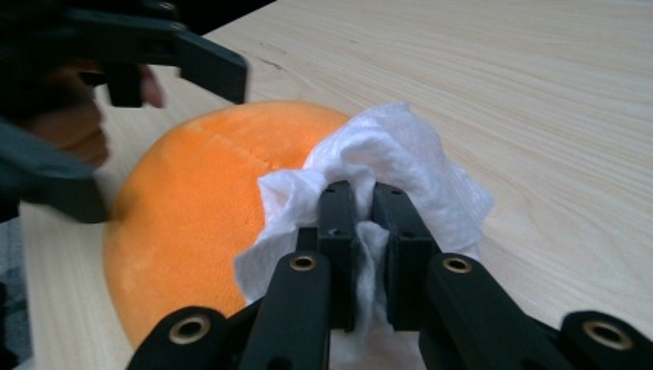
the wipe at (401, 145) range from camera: 10.1 centimetres.
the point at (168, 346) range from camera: 5.1 centimetres.
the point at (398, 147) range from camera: 9.9 centimetres.
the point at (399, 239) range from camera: 7.3 centimetres.
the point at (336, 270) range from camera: 7.4 centimetres.
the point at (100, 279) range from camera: 20.6 centimetres.
